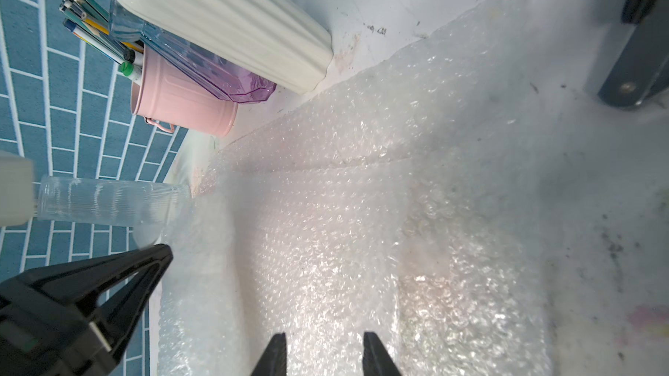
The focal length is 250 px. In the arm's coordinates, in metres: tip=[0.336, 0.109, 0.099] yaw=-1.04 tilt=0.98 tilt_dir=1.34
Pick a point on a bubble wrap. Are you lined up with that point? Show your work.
Bubble wrap: pixel (379, 195)
Spot straight below the gripper: (422, 305)
Offset right in the picture ≈ -0.027 m
Offset up in the picture ≈ 0.067 m
Picture right, in the arm's axes = (cos(yaw), sin(yaw)) = (cos(-1.04), sin(-1.04)) = (0.506, -0.862)
Picture up, in the arm's axes = (-sin(yaw), cos(yaw)) = (0.862, 0.506)
Move = offset right · picture right + offset up · picture up = -0.027 · (0.506, -0.862) + 0.067 · (0.862, 0.506) = (0.044, 0.057) m
Goal = tip + move = (0.336, 0.109) + (0.044, 0.057) = (0.380, 0.166) m
Distance to move = √(0.044² + 0.057²) = 0.072 m
Lined up (within 0.02 m)? 0.072 ≥ 0.02, so no
